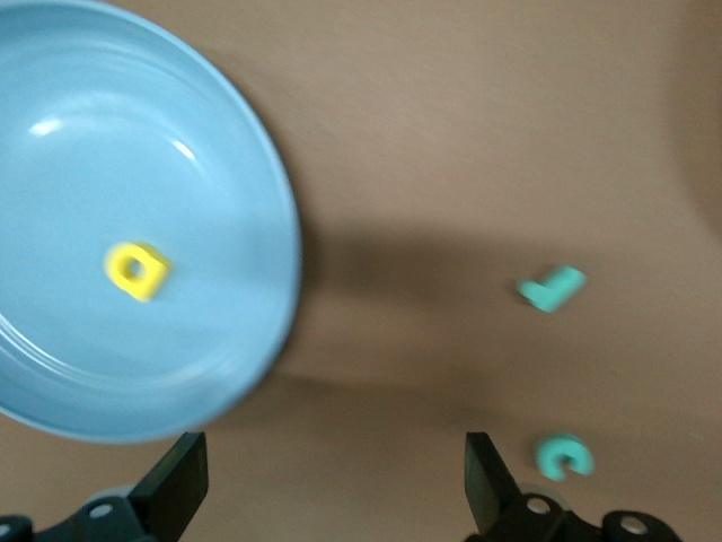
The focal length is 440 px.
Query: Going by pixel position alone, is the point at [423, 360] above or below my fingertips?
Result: The point at [423, 360] appears above the fingertips in the photo.
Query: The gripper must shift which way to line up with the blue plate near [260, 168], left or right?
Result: Compared with the jaws, the blue plate near [260, 168] is off to the left.
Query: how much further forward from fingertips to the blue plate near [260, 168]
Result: Depth-wise, along the approach, the blue plate near [260, 168] lies in front of the fingers by 0.03 m.
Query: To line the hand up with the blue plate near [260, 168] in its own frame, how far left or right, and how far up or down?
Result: The alignment correction needed for the blue plate near [260, 168] in the gripper's own frame is 0.03 m left and 0.11 m up.
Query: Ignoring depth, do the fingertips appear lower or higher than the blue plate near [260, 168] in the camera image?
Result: In the camera image, the fingertips appear lower than the blue plate near [260, 168].
